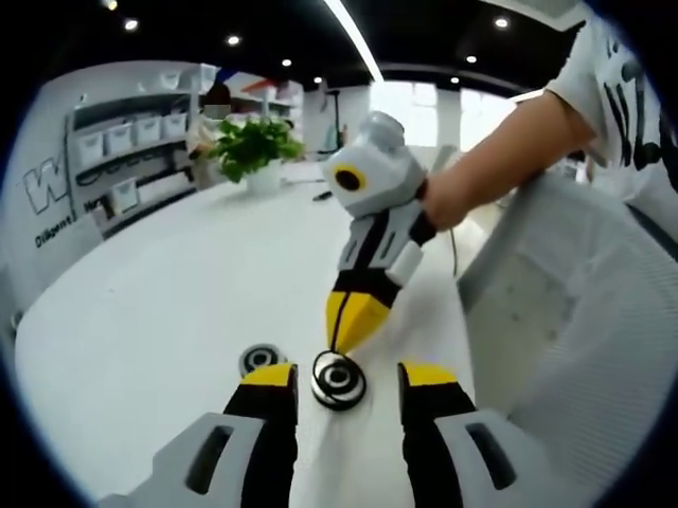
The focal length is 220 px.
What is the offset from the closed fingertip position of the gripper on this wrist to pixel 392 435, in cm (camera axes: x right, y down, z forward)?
(3.2, 7.0, 0.9)

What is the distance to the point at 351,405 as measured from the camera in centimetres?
14.4

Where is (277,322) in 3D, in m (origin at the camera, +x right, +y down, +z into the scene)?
(-0.074, 0.069, 0.232)

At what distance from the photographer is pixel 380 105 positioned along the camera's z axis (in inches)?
164.73

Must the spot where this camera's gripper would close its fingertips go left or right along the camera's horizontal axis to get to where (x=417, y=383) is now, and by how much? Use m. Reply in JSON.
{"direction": "right", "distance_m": 0.028}

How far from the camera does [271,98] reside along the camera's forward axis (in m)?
2.86

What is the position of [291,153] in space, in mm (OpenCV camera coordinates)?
(-188, -378, 727)

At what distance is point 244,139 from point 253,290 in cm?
61.1

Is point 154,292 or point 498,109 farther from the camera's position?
point 498,109

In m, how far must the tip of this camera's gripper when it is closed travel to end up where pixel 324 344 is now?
0.10

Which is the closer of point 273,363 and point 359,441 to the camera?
point 359,441

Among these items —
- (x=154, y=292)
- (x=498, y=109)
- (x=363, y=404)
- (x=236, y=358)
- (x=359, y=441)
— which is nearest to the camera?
(x=359, y=441)

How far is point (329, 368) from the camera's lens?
16.3 cm

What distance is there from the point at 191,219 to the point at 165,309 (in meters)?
0.47

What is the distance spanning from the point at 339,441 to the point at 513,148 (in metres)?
0.33

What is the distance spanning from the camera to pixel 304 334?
21.7 centimetres

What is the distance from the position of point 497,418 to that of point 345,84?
5.83 m

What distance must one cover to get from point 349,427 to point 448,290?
209mm

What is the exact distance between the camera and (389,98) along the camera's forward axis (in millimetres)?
4075

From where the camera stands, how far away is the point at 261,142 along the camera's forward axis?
2.163 feet

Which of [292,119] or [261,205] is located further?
[292,119]

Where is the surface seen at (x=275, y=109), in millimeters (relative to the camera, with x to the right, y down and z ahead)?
(-1237, -2712, 3272)

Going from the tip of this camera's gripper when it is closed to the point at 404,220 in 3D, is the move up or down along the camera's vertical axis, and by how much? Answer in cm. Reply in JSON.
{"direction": "up", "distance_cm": 8.9}

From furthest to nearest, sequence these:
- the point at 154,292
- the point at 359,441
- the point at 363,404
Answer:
the point at 154,292
the point at 363,404
the point at 359,441

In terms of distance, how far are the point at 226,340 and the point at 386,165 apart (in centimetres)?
22.8

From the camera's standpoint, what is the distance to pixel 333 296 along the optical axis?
7.27 inches

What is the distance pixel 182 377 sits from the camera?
155 mm
